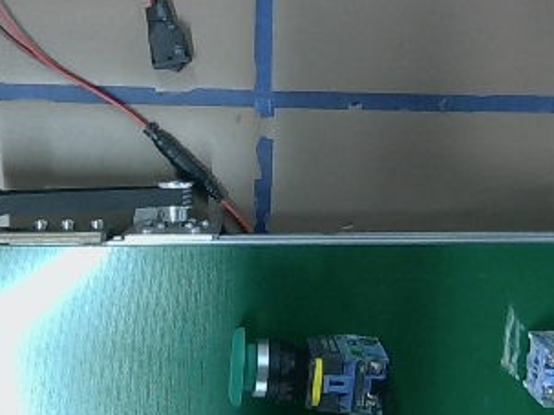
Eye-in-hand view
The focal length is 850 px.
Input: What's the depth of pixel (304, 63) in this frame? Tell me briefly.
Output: The camera is 49.0 centimetres from pixel (304, 63).
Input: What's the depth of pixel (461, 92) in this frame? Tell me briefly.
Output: The camera is 49.6 centimetres from pixel (461, 92).
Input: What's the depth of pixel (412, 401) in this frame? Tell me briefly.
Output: The camera is 43.9 centimetres from pixel (412, 401).
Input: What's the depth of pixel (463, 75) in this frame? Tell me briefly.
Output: The camera is 49.5 centimetres from pixel (463, 75).
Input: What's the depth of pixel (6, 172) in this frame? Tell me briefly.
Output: The camera is 49.1 centimetres from pixel (6, 172).
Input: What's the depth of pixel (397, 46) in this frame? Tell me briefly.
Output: The camera is 49.2 centimetres from pixel (397, 46).
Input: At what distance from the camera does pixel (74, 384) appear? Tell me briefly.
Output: Roughly 43.1 centimetres.
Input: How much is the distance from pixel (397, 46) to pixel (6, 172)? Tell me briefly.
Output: 23.8 centimetres
